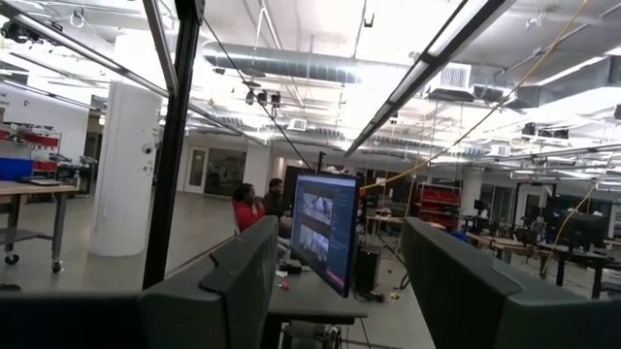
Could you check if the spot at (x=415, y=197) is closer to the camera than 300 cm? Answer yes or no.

No

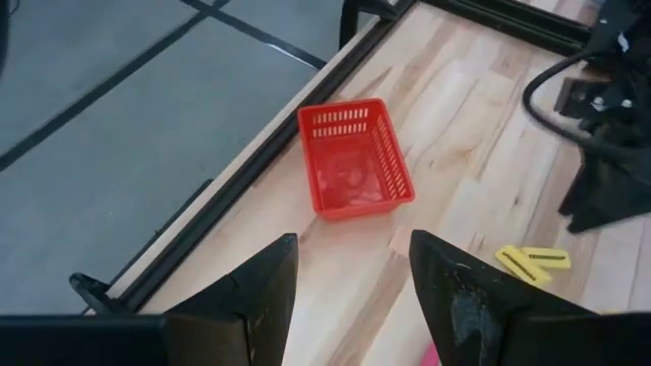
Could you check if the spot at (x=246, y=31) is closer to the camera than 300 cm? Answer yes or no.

Yes

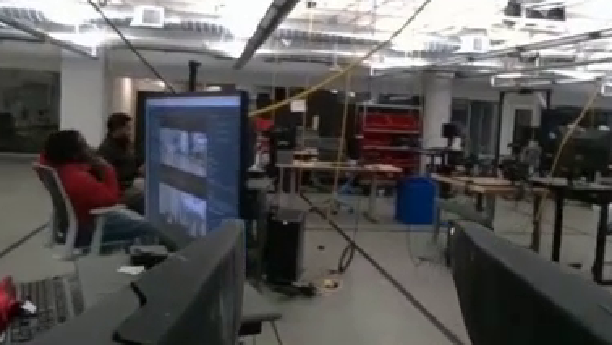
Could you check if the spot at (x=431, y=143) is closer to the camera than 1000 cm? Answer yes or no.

Yes

